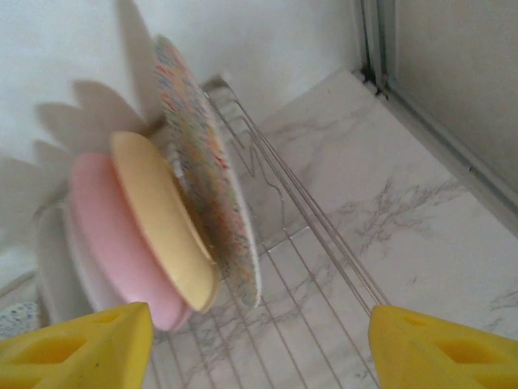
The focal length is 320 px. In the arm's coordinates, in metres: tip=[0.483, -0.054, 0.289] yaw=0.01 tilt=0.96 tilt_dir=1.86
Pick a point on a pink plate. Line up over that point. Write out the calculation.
Pink plate: pixel (116, 242)
Spot straight below the gripper: (360, 349)
Offset right in the image ~ -0.148 m
Offset up in the image ~ 0.066 m
Image right, in the arm's axes = (cos(yaw), sin(yaw)) = (cos(0.01), sin(0.01)) = (1.000, 0.010)
Image up, in the arm's axes = (-sin(yaw), cos(yaw)) = (-0.010, 1.000)
Move = offset right * image right + offset up * image up = -0.148 * (1.000, 0.010) + 0.066 * (-0.010, 1.000) = (-0.149, 0.065) m
Goal = tip + move = (0.483, -0.054) + (-0.149, 0.065) = (0.334, 0.011) m
Distance to move = sqrt((-0.149)**2 + 0.065**2) = 0.163 m
Already lined up (within 0.02 m)? 0.163 >= 0.02, so no
